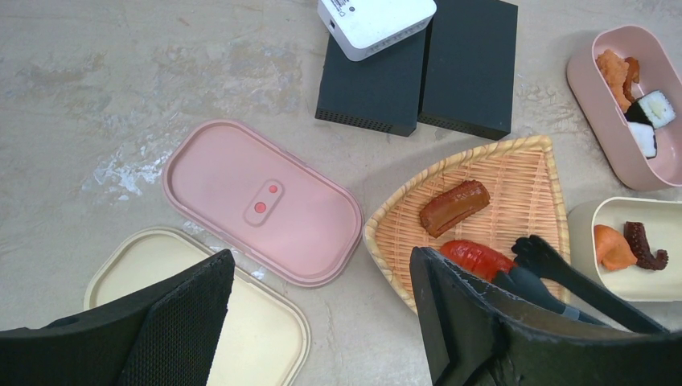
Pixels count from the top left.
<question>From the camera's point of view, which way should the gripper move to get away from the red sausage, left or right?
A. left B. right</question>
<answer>A. left</answer>
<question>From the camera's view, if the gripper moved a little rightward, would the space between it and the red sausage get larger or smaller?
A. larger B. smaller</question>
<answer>B. smaller</answer>
